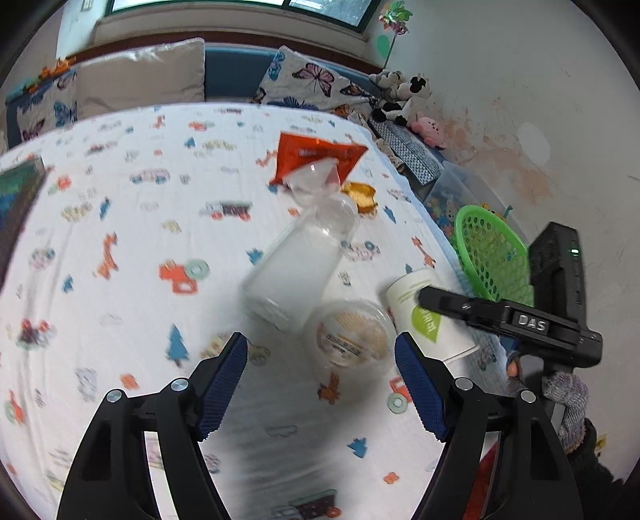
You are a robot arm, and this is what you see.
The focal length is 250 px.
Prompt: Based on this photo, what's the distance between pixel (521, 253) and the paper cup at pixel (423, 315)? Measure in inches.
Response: Best guess: 17.7 in.

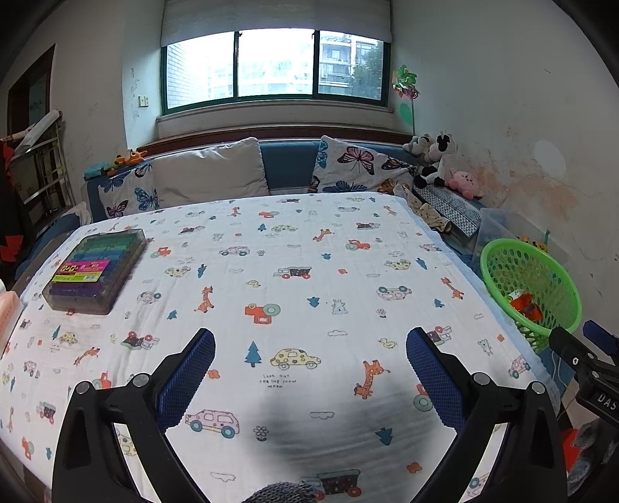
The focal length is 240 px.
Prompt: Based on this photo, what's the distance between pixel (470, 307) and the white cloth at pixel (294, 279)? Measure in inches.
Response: Best guess: 10.8 in.

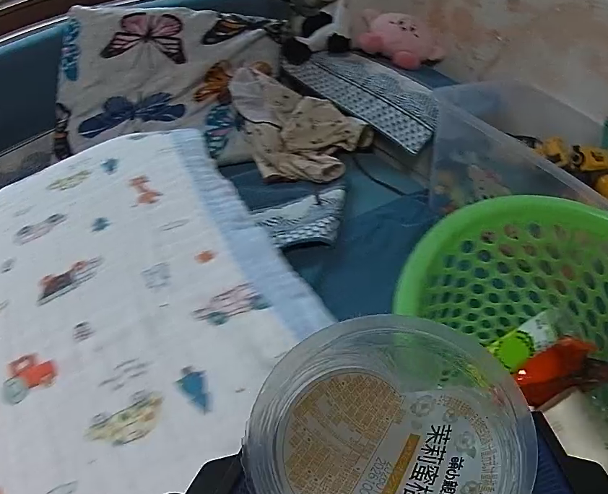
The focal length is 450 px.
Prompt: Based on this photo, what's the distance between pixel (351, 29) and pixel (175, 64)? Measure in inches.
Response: Best guess: 17.8 in.

